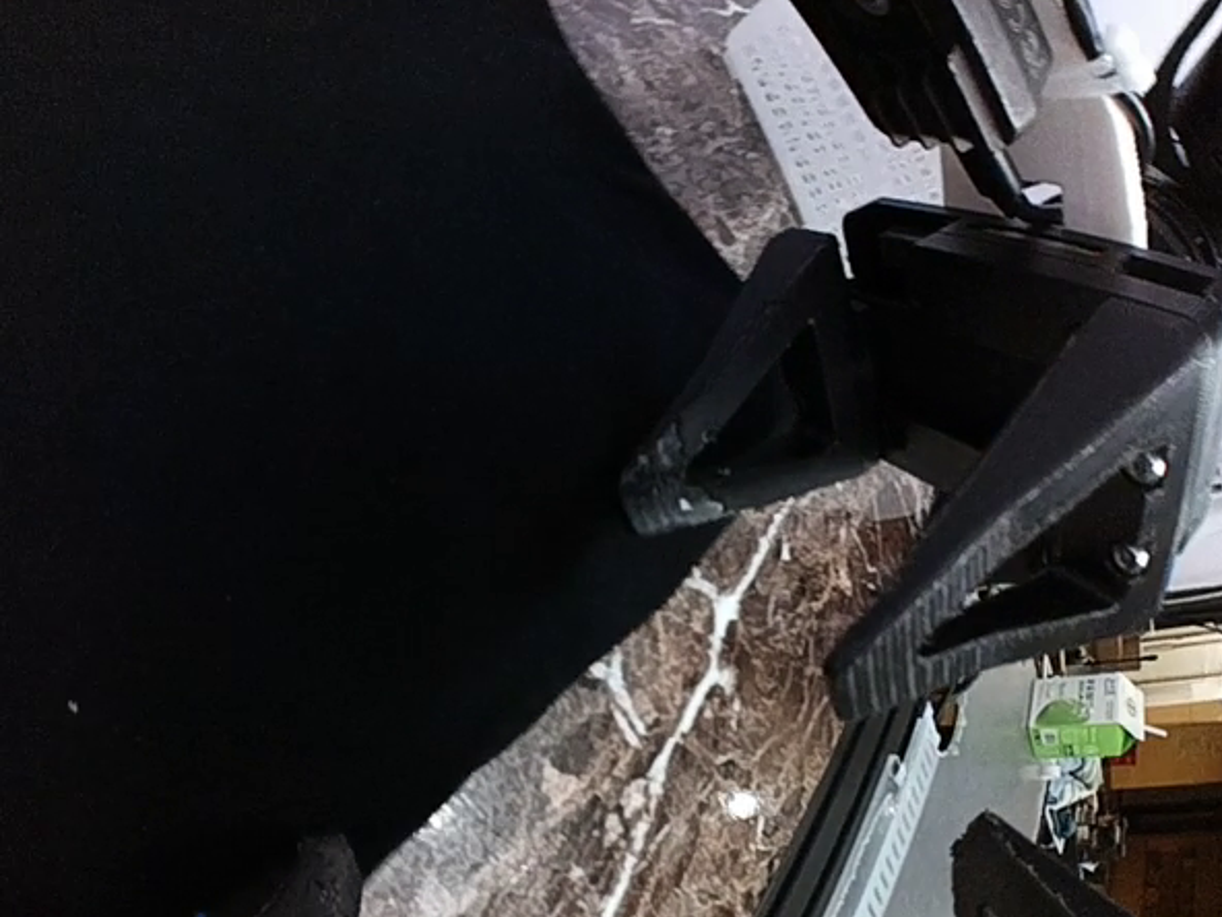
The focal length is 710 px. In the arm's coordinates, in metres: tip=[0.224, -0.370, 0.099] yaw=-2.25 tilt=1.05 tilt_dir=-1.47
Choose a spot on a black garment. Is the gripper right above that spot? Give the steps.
Black garment: pixel (356, 296)
Where the gripper would land: (380, 795)
Gap right in the picture: about -0.017 m
Gap up in the picture: about 0.112 m
Picture right, in the arm's axes = (cos(yaw), sin(yaw)) = (cos(-2.25), sin(-2.25)) = (-0.628, -0.778)
Picture up, in the arm's axes = (-sin(yaw), cos(yaw)) = (0.778, -0.628)
Move = gap right * picture right + gap up * picture up = -0.017 * (-0.628, -0.778) + 0.112 * (0.778, -0.628) = (0.098, -0.057) m
Goal = tip + move = (0.224, -0.370) + (0.098, -0.057) = (0.322, -0.427) m
Distance to move = sqrt(0.098^2 + (-0.057)^2) = 0.113 m
Lined up (within 0.02 m)? 0.113 >= 0.02, so no
